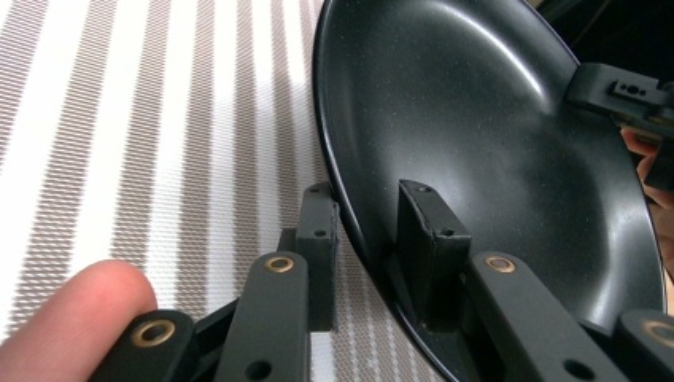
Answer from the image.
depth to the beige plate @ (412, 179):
Not found
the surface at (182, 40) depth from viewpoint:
173 mm
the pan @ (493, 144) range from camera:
191 mm
